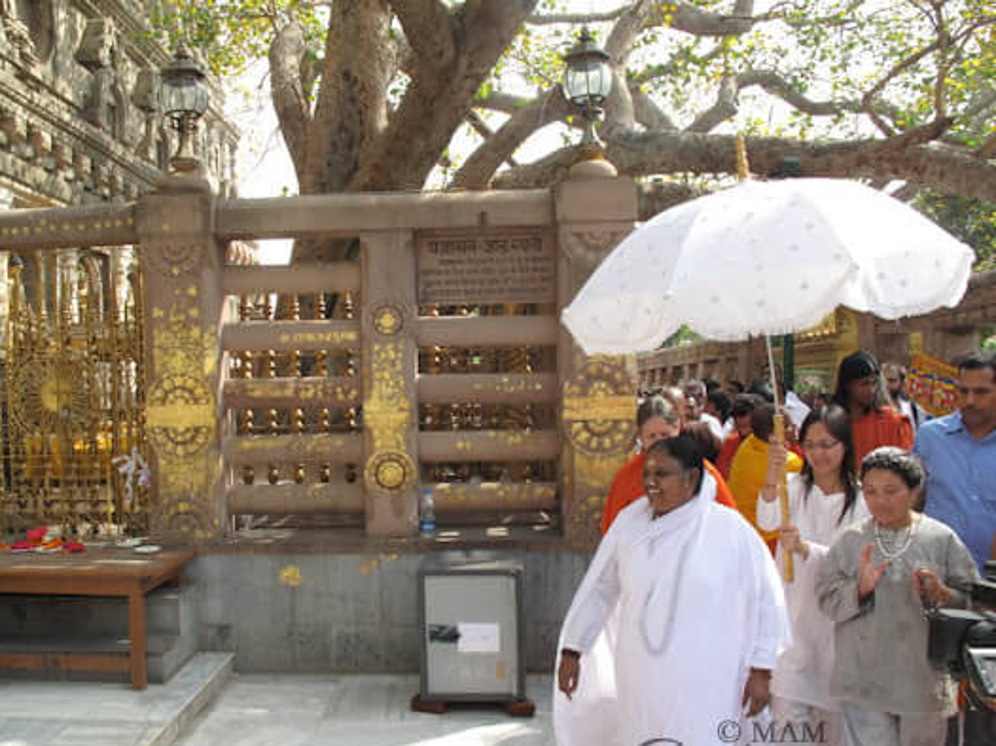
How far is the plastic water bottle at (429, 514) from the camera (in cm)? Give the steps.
Edges: (428, 486), (428, 536)
Real size ~ 33.5 cm
Size in pixels = 536 - 486 = 50 px
Focal length ~ 880 px
Distance from the camera = focal length * real size / size in pixels = 880 * 33.5 / 50 = 589.6 cm
